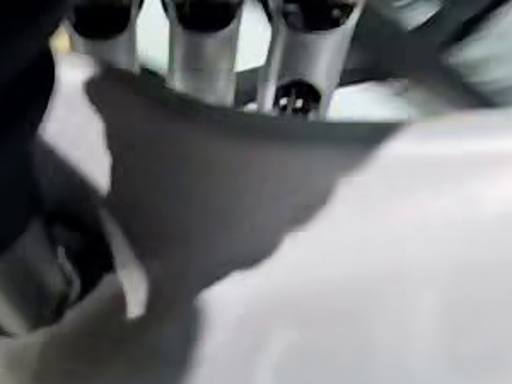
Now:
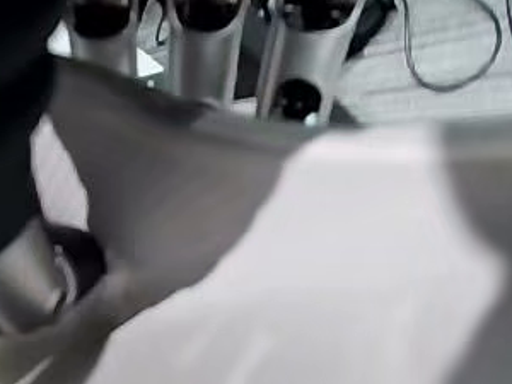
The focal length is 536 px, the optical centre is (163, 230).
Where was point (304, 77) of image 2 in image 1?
on the gripper
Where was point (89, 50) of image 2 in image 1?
on the gripper
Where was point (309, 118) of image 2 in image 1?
on the gripper
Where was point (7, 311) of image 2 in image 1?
on the gripper
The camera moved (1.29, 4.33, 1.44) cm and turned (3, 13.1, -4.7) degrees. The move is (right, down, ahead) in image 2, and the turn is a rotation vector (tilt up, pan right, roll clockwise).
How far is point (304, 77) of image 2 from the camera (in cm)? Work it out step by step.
Match in image 1: it moves with the camera, so can't triangulate
Estimated depth: about 11.8 cm
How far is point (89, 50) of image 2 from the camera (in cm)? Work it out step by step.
Match in image 1: it moves with the camera, so can't triangulate
Estimated depth: about 11.7 cm
